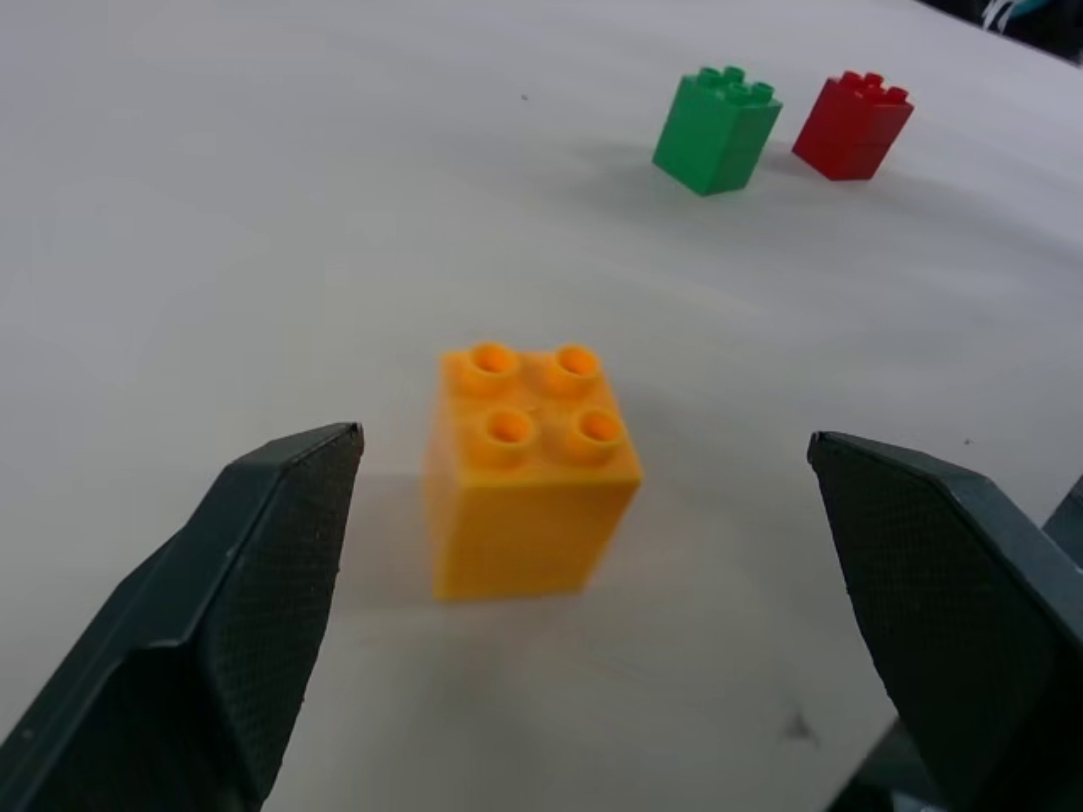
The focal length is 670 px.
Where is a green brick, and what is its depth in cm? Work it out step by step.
Location: (720, 122)
Endpoints: (689, 187), (742, 70)
Size in pixels = sqrt((742 - 689)^2 + (187 - 70)^2) = 128 px
Actual size: about 4.9 cm
Distance = focal length * actual size / size in pixels = 670 * 4.9 / 128 = 25.6 cm
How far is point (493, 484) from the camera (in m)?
0.113
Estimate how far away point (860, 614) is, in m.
0.086
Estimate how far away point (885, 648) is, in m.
0.080
